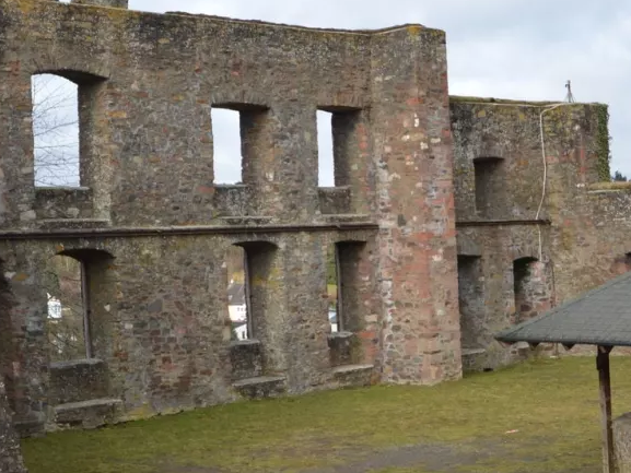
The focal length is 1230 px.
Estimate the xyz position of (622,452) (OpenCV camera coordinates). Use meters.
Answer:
(2.94, 2.06, 11.64)

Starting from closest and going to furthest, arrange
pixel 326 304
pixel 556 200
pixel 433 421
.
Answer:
pixel 433 421, pixel 326 304, pixel 556 200

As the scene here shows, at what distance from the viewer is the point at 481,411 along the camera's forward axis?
1823 cm

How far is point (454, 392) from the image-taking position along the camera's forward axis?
67.5 feet

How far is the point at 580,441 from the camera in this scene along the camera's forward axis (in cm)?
1470

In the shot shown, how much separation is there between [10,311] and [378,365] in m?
7.30

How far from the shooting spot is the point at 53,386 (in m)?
17.7

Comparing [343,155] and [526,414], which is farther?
[343,155]

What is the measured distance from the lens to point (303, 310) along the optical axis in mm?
21009

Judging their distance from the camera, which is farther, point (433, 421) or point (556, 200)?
point (556, 200)

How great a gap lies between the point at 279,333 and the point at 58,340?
10334mm

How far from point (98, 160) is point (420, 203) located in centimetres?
592

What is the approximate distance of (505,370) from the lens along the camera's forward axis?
2344 centimetres

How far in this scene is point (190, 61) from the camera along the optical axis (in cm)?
1946

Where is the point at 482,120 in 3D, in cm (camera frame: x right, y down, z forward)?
(334, -231, 2424)

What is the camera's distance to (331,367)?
70.2 ft

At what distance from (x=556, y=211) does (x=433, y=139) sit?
4888 mm

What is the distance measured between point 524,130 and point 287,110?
6.31m

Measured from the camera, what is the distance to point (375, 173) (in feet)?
72.2

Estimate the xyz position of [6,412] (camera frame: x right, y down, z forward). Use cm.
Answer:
(-281, 160, 1145)

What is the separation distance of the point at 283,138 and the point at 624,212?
7.89 m

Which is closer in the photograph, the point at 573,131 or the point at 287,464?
the point at 287,464

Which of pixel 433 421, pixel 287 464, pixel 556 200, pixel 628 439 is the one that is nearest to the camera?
pixel 628 439
